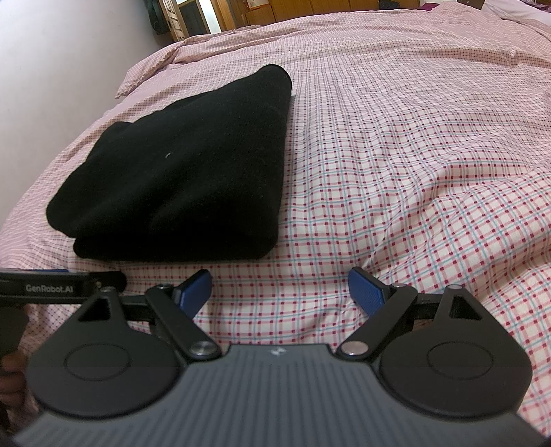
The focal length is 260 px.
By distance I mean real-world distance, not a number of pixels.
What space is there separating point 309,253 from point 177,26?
310.7 centimetres

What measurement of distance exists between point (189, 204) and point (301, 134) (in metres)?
0.138

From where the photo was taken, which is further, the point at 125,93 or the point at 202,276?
the point at 125,93

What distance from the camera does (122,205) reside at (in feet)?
0.446

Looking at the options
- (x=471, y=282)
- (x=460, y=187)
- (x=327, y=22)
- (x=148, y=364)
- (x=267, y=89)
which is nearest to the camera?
(x=148, y=364)

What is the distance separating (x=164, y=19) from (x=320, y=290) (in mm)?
3168

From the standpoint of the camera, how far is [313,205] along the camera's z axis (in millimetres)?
164

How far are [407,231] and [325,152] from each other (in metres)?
0.093

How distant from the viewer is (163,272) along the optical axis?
15.6 centimetres

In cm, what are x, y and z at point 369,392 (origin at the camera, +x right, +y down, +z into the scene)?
(1.9, 3.5, 4.2)

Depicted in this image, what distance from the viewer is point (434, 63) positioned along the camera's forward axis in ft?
0.919

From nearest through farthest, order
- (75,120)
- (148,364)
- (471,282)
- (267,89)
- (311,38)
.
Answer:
1. (148,364)
2. (471,282)
3. (267,89)
4. (311,38)
5. (75,120)

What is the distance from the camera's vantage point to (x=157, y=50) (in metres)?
2.157

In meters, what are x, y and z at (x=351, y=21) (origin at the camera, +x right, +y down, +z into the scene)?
(0.311, -0.814, 0.764)

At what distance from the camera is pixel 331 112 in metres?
0.240

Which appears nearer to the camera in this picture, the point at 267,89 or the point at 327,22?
the point at 267,89

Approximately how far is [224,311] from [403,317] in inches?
4.01

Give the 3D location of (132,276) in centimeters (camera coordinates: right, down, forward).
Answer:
(-10.2, 3.9, 16.0)

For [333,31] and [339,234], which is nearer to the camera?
[339,234]

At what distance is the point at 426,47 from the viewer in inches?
12.47

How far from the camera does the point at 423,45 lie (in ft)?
1.056

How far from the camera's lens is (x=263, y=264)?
148 mm
